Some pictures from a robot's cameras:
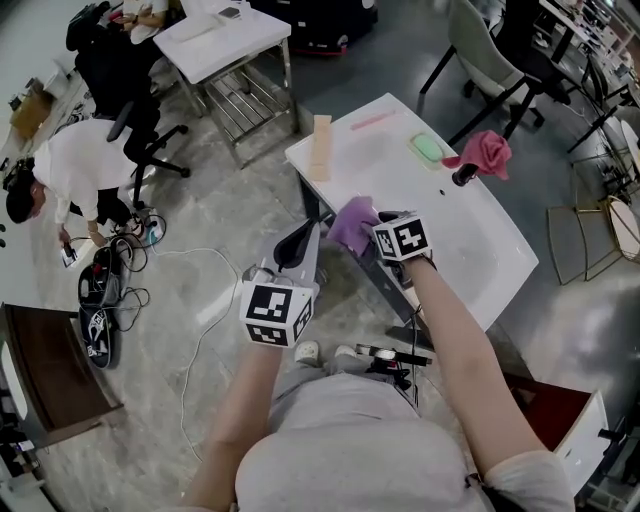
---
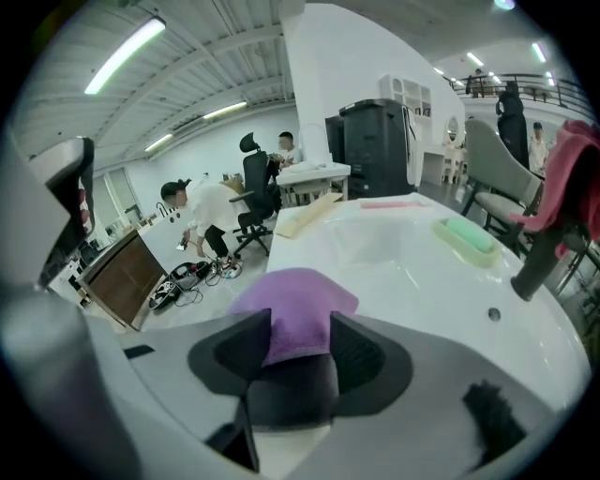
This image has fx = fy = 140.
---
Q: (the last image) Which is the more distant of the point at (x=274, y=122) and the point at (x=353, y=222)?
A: The point at (x=274, y=122).
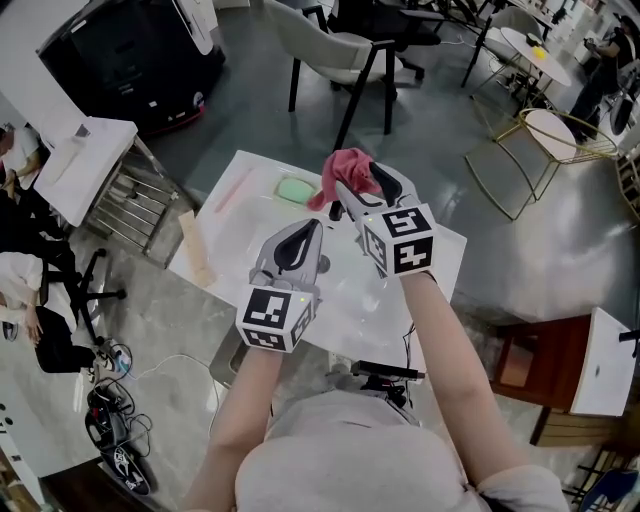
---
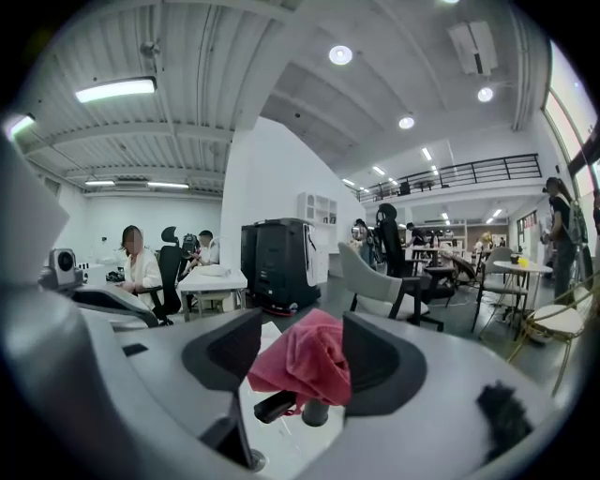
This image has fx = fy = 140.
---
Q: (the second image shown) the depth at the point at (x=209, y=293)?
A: Close to 1.13 m.
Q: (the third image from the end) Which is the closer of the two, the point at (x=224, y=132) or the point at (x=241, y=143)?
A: The point at (x=241, y=143) sits closer.
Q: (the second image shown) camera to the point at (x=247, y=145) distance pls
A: About 1.21 m from the camera.
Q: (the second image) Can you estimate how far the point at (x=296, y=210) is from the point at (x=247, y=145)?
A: Just about 1.36 m.
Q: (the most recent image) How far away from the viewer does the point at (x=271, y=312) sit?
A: 1.35 m.
